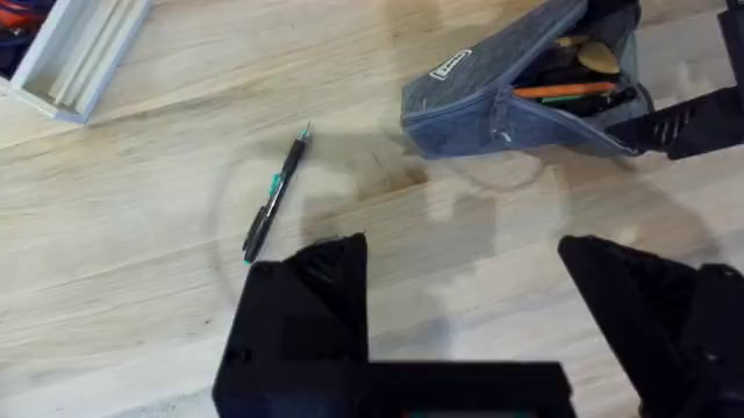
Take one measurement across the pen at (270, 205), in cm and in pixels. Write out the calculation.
True size ≈ 14.4 cm
Edges: (245, 260), (307, 125)
Size in pixels = √((307 − 245)² + (260 − 125)²) = 149 px
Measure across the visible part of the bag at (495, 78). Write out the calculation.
True size ≈ 20.8 cm
Edges: (416, 79), (635, 77)
Size in pixels = √((635 − 416)² + (79 − 77)²) = 219 px
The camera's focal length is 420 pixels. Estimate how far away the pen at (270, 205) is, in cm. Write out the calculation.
Distance = focal length × true size ÷ size in pixels = 420 × 14.4 ÷ 149 = 40.6 cm
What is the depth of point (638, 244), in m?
0.444
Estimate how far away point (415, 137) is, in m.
0.387
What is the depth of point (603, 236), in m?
0.441
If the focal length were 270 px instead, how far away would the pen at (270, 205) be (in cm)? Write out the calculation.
Distance = focal length × true size ÷ size in pixels = 270 × 14.4 ÷ 149 = 26.1 cm
